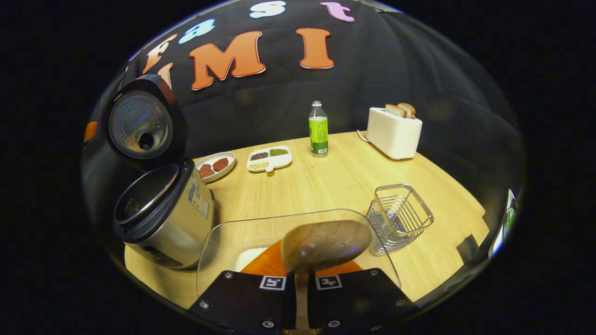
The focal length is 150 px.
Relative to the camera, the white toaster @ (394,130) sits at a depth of 365 millimeters.
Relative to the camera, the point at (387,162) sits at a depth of 417 millimeters.
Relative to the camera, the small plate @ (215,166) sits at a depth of 491 millimeters.
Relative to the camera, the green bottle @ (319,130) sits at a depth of 428 millimeters.
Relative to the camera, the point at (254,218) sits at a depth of 293 millimeters.
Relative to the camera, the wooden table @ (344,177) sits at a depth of 383 millimeters.
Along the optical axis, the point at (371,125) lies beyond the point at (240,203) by 155 millimeters.
